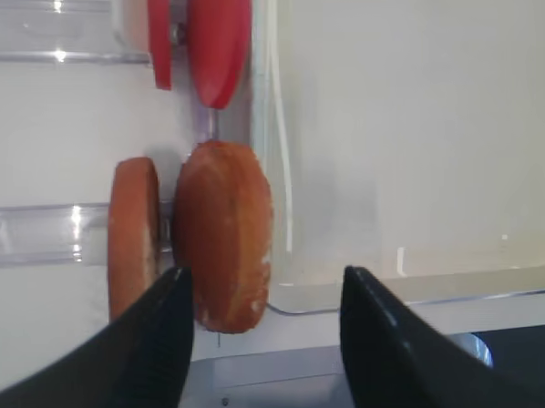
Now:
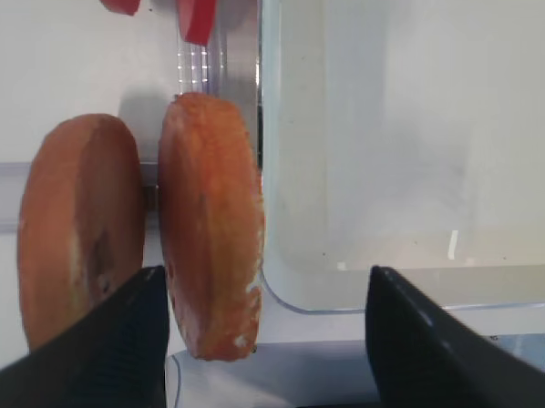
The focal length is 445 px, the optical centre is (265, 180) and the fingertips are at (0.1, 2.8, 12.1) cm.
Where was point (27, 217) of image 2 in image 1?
[116, 216]
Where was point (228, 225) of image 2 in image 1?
[252, 215]
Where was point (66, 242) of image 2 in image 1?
[142, 232]
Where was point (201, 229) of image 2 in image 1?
[230, 221]
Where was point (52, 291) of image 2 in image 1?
[133, 264]
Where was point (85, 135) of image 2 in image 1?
[145, 166]
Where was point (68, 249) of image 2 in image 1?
[142, 238]
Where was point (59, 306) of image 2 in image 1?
[137, 275]
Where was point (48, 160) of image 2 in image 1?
[125, 180]
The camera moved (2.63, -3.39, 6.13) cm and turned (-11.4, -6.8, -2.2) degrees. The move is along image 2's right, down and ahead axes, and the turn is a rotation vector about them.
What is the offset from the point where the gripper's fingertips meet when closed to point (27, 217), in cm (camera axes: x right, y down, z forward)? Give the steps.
Match in image 1: (116, 216)
Lens distortion: small
Corrected for the turn = (116, 216) rotated by (11.4, 6.8, 2.2) degrees = (173, 123)
Parallax in x = 173 - 27 = 146 px
Pixels from centre = 173 - 265 = -92 px
Depth = (focal length * move right - pixels from centre * move ahead) / parallax = (445 * 2.63 - (-92) * 6.13) / 146 = (1170.35 - (-563.96)) / 146 = 1734.31 / 146 = 11.9 cm
Right of the camera = (x - centre x) * depth / focal length = (27 - 265) * 11.9 / 445 = -6.4 cm
Down from the camera = (y - centre y) * depth / focal length = (217 - 180) * 11.9 / 445 = 1.0 cm
Offset = (right, down, depth) - fingertips = (-6.4, 1.0, 11.9) - (0.1, 2.8, 12.1) = (-6.5, -1.8, -0.2) cm
Would closing now pinch that exact spot? no
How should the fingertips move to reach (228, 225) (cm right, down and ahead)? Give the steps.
Match in image 1: (252, 215)
Lens distortion: small
Corrected for the turn = (252, 215) rotated by (11.4, 6.8, 2.2) degrees = (306, 127)
Parallax in y = 127 - 225 = -98 px
Pixels from centre = 127 - 180 = -53 px
Depth = (focal length * move down - pixels from centre * move ahead) / parallax = (445 * (-3.39) - (-53) * 6.13) / (-98) = (-1508.55 - (-324.89)) / (-98) = -1183.66 / (-98) = 12.1 cm
Right of the camera = (x - centre x) * depth / focal length = (228 - 265) * 12.1 / 445 = -1.0 cm
Down from the camera = (y - centre y) * depth / focal length = (225 - 180) * 12.1 / 445 = 1.2 cm
Offset = (right, down, depth) - fingertips = (-1.0, 1.2, 12.1) - (0.1, 2.8, 12.1) = (-1.1, -1.6, 0.0) cm
Would closing now pinch that exact spot? maybe
